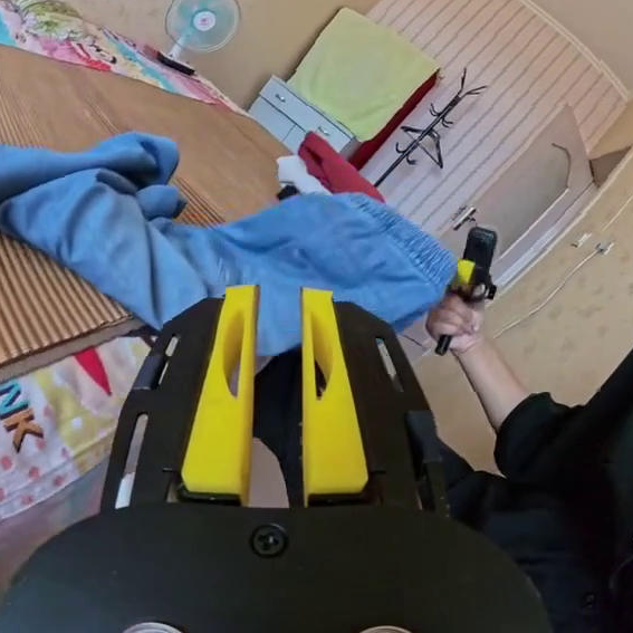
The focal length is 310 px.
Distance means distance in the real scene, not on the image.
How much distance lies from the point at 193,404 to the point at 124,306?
219 mm

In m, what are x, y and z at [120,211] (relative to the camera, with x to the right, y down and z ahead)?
(-0.172, -0.091, 0.233)

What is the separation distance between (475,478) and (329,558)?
1.438ft

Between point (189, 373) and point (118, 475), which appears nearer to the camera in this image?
point (118, 475)

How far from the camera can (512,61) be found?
5.467 feet

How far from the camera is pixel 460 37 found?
1723mm

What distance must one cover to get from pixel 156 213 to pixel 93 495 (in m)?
0.274

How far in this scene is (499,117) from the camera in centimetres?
186.2

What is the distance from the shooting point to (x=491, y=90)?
1809 millimetres

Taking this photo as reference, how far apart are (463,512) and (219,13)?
1951 millimetres

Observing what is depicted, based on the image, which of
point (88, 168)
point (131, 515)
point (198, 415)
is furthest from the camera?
point (88, 168)

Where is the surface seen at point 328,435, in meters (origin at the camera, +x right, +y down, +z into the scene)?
(0.003, 0.029, 0.073)

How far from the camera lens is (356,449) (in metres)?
0.071

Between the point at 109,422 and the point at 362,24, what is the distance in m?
2.724

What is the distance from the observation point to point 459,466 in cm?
41.8

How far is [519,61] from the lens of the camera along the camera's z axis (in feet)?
5.406

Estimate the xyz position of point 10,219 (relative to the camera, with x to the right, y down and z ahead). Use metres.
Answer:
(-0.258, -0.079, 0.178)

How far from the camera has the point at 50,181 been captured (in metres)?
0.196

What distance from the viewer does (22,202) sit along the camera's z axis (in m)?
0.180

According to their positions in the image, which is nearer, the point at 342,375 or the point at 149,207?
the point at 342,375

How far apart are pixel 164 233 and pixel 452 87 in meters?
2.585

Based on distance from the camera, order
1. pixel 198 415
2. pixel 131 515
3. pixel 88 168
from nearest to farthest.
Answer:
pixel 131 515, pixel 198 415, pixel 88 168

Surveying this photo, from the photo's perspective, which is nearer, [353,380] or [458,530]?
[458,530]
